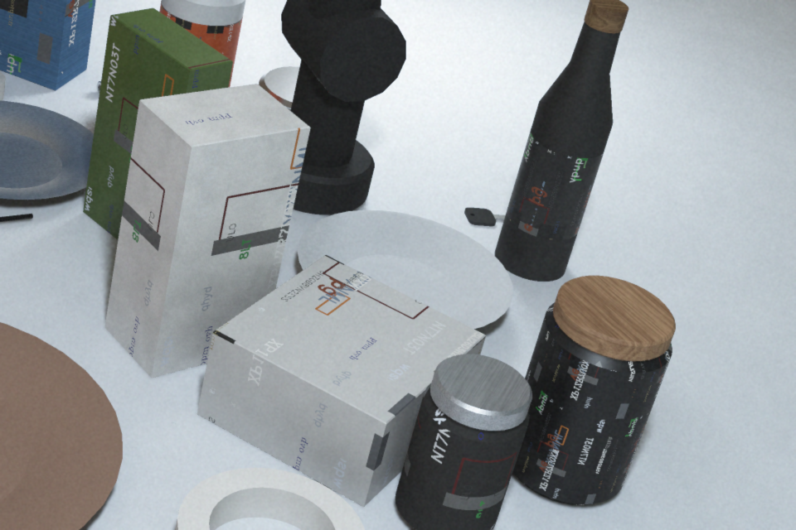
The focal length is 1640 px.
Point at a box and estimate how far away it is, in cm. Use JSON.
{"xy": [201, 219], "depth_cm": 104.7}
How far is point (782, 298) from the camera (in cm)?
138.4
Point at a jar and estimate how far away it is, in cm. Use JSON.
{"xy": [593, 387], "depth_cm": 102.7}
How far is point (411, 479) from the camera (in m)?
1.011
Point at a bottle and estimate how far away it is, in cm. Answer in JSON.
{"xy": [563, 153], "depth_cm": 125.8}
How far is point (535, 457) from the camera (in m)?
1.069
